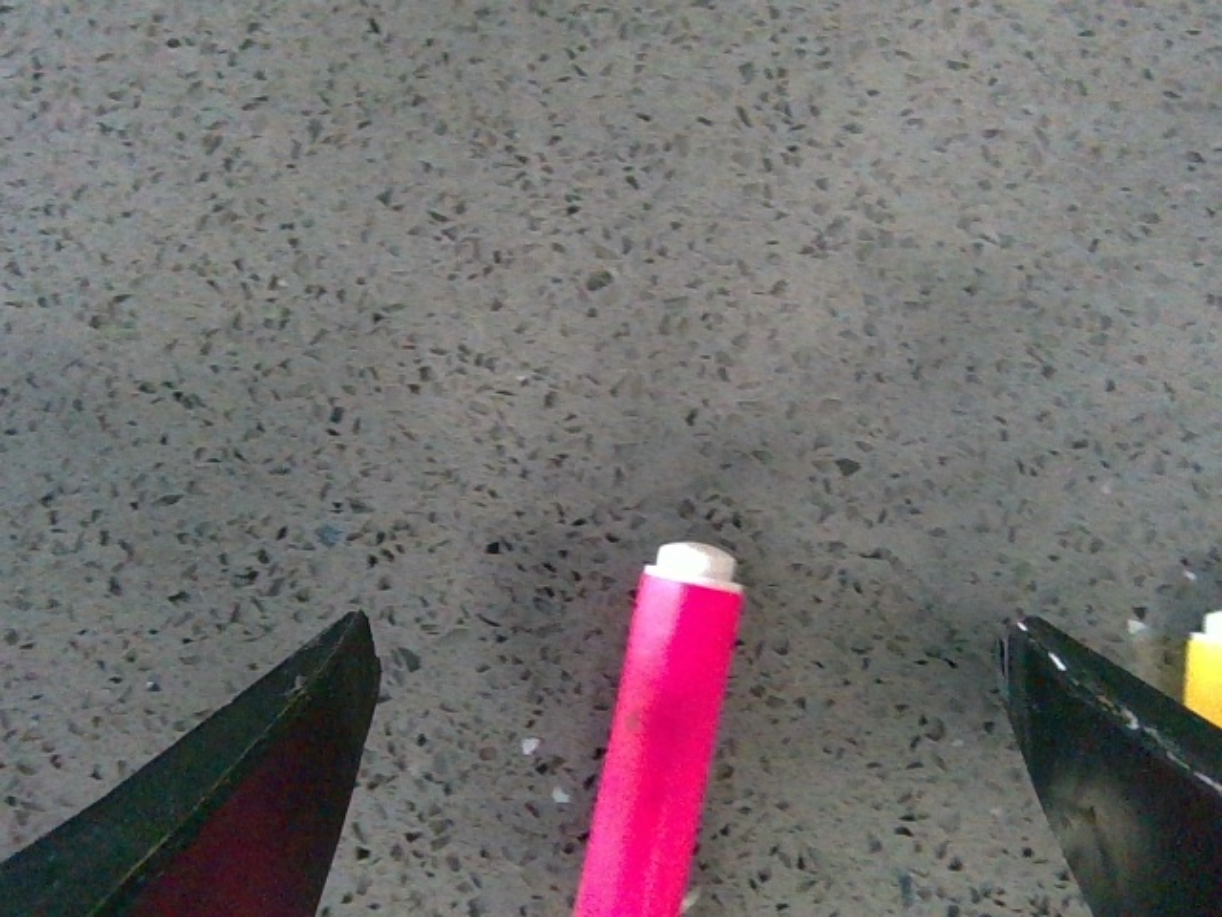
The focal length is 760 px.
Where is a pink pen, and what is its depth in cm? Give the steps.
Location: (690, 597)
Endpoints: (613, 725), (712, 745)
Apparent span = sqrt((712 - 613)^2 + (745 - 725)^2) = 101 px
Real span ≈ 1.5 cm
Distance from the camera = focal length * real span / apparent span = 760 * 1.5 / 101 = 11.3 cm
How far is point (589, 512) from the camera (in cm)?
12.3
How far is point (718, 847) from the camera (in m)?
0.116
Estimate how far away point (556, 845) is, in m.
0.118
